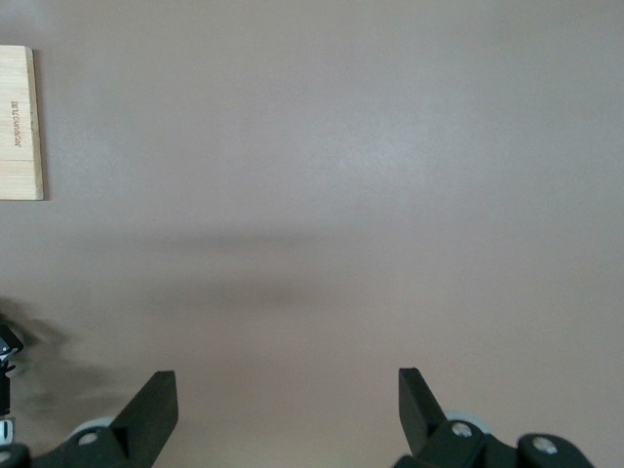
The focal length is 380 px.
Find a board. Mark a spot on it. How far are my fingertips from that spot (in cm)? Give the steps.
Where the fingertips would meet: pixel (289, 372), depth ≈ 16.4 cm
Board: pixel (19, 121), depth ≈ 58.7 cm
Ahead = object depth - fingertip depth = 58.7 - 16.4 = 42.3 cm
Right of the fingertips ≈ -45.3 cm
Down from the fingertips ≈ -23.9 cm
Total distance = sqrt(ahead^2 + right^2 + down^2) = sqrt(42.3^2 + (-45.3)^2 + (-23.9)^2) = 66.4 cm
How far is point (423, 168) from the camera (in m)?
0.602
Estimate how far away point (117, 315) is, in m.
0.651
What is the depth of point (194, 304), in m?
0.644
